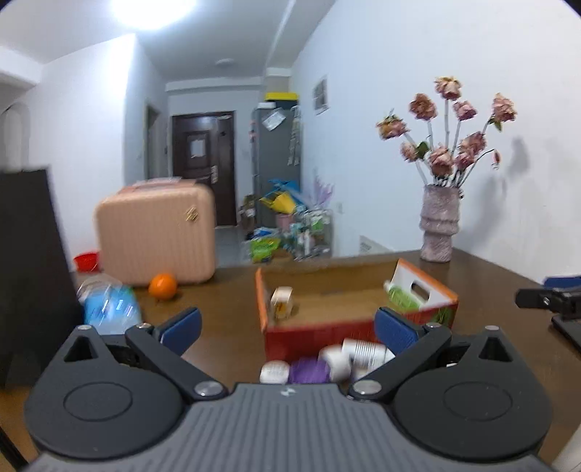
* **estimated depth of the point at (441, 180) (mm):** 730
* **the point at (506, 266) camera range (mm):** 689
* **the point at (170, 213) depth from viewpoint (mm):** 580
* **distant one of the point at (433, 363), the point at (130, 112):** point at (130, 112)
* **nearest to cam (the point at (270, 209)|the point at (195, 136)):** point at (270, 209)
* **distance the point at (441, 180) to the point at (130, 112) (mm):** 3060
